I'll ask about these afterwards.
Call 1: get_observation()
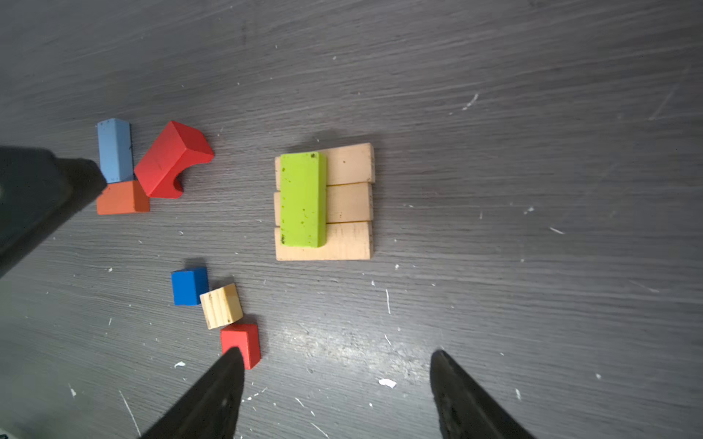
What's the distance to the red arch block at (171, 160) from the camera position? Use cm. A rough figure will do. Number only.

20

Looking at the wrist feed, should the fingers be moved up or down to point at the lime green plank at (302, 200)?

up

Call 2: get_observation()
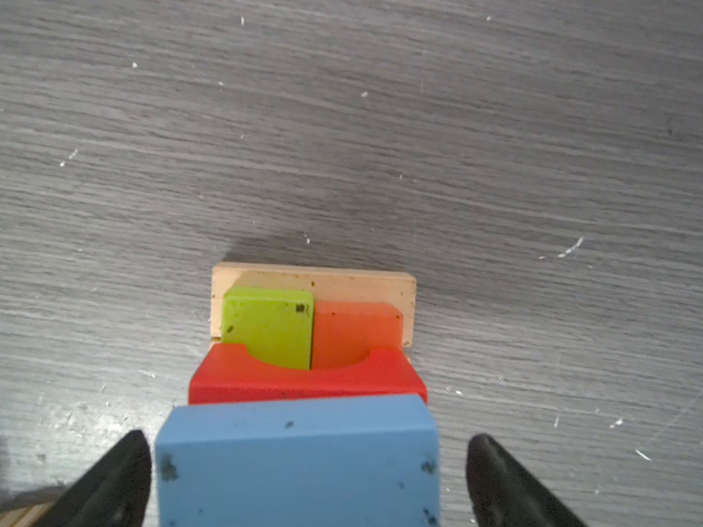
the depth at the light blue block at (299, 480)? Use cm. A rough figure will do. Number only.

8

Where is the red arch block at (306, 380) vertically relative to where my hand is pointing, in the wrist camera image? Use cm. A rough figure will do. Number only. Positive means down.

-1

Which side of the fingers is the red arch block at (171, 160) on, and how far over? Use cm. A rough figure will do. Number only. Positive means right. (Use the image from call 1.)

-14

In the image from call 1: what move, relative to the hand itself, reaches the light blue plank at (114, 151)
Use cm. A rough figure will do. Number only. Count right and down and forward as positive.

(-22, -3, +19)

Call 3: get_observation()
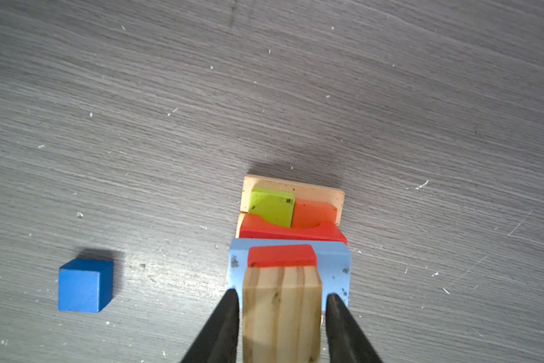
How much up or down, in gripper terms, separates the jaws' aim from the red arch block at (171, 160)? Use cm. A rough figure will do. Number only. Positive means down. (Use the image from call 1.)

-4

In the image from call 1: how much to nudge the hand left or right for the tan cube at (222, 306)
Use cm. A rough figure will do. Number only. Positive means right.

-10

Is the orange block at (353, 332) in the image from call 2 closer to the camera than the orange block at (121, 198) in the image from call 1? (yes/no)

Yes.

